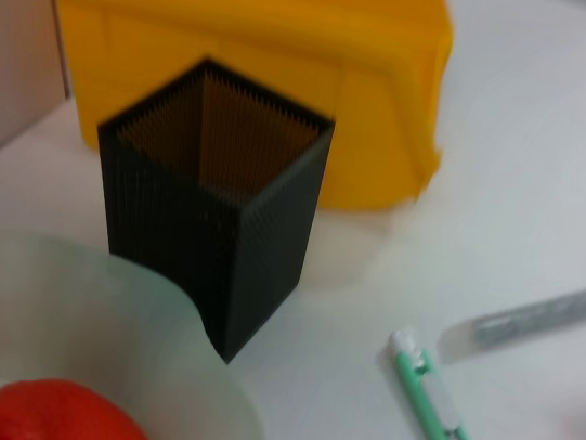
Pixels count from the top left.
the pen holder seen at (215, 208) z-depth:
24.4 cm.
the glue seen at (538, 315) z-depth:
34.1 cm.
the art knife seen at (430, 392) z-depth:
29.9 cm.
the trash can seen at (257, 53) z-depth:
32.2 cm.
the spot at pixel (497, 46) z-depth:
50.8 cm.
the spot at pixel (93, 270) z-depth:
27.6 cm.
